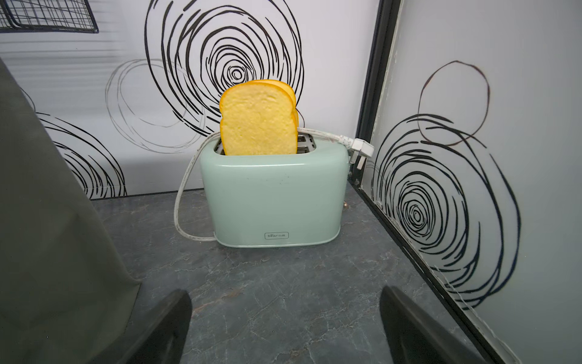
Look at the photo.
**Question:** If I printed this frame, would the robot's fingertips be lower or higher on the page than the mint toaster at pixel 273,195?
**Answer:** lower

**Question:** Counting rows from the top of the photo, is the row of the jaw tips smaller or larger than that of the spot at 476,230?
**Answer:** larger

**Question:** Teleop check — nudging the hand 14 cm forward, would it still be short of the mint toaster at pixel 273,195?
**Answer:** yes

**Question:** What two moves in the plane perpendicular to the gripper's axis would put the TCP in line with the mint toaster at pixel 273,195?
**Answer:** left by 1.8 cm / down by 5.9 cm

